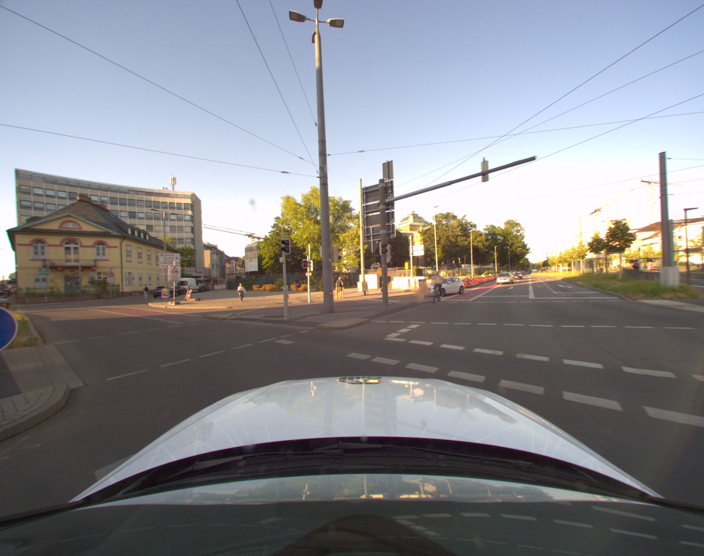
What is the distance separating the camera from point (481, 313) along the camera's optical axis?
399 inches

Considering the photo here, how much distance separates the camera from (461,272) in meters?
66.4

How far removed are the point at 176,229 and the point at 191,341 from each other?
81909 millimetres

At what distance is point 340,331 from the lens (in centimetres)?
774

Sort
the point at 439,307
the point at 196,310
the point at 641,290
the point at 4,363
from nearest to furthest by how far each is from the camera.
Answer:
the point at 4,363
the point at 439,307
the point at 641,290
the point at 196,310

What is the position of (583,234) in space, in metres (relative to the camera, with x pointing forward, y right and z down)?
(42.68, 36.74, -6.76)

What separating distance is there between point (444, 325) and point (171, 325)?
1073 cm

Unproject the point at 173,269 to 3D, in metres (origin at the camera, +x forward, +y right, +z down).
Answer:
(21.62, -15.08, -0.53)

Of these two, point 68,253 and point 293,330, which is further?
point 68,253

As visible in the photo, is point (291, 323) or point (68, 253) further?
point (68, 253)

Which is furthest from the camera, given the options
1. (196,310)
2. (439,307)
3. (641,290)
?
(196,310)

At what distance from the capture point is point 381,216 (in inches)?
497

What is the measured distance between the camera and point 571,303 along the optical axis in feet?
38.4

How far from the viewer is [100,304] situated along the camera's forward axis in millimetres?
27704

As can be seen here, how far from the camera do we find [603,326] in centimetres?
677

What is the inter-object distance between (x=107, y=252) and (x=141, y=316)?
108 feet

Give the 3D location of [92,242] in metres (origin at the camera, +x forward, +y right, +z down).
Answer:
(36.70, -36.87, -4.66)

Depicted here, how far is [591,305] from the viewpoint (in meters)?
10.6

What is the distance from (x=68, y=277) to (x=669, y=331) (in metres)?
56.2

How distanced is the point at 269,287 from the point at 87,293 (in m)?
21.4

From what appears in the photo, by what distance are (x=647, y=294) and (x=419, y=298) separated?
11.3m

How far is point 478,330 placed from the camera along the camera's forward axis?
7027 mm

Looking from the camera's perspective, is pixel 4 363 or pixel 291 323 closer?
pixel 4 363
